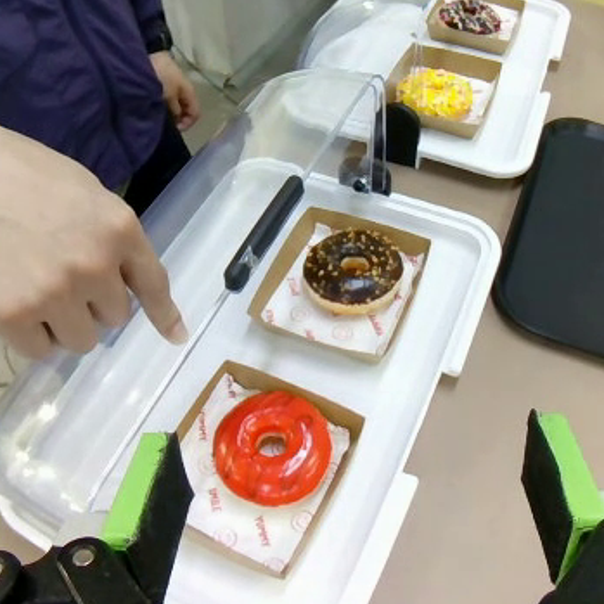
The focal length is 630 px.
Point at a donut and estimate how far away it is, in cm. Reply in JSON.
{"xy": [269, 421], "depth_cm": 47.1}
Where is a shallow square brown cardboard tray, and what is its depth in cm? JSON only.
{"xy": [407, 243], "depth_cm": 61.1}
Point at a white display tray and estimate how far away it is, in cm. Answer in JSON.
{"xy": [224, 603], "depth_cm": 40.8}
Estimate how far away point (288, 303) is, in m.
0.58
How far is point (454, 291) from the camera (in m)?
0.58
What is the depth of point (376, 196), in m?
0.65
